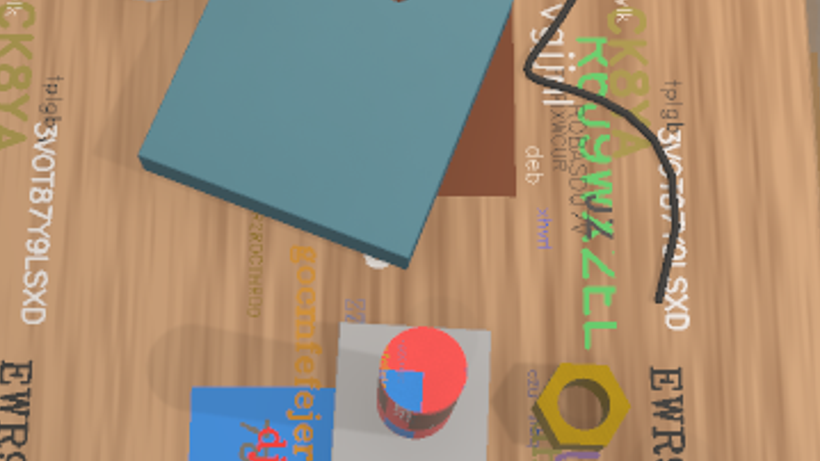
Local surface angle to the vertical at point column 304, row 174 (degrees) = 90
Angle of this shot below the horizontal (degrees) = 72
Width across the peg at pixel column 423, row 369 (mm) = 31
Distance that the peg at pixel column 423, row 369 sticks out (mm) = 64
